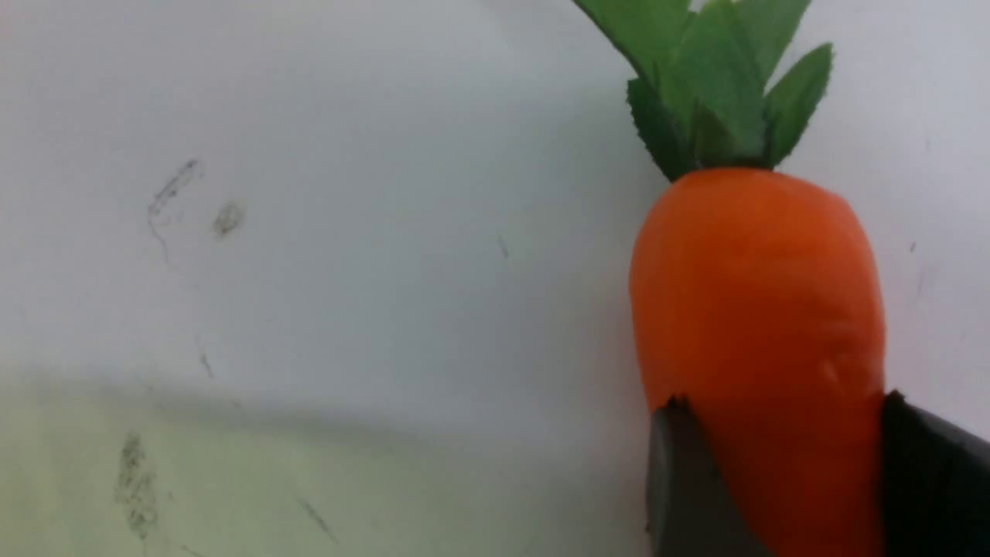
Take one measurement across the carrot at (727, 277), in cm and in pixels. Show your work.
Real size ≈ 4.1 cm
Edge pixels: (630, 294), (872, 253)
Size in pixels = √((872 − 630)² + (294 − 253)²) = 245 px
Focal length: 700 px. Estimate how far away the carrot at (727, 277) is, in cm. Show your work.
Distance = focal length × real size ÷ size in pixels = 700 × 4.1 ÷ 245 = 11.7 cm
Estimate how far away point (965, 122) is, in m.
0.160
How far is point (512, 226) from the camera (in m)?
0.159
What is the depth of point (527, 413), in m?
0.146
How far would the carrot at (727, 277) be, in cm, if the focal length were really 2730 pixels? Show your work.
Distance = focal length × real size ÷ size in pixels = 2730 × 4.1 ÷ 245 = 45.7 cm
